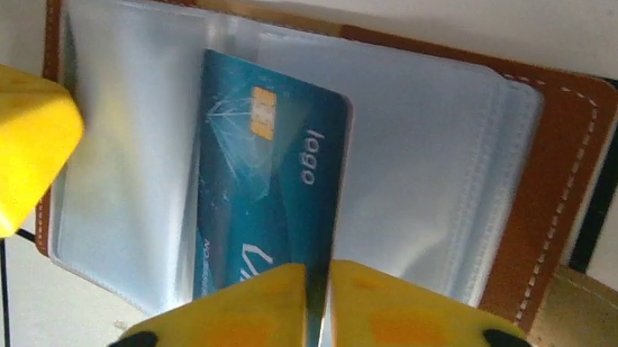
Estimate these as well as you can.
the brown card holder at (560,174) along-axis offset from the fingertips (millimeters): 7
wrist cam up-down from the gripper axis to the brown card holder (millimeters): 23 up
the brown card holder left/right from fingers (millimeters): 49 to the right
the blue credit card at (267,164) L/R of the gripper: left
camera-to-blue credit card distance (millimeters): 101
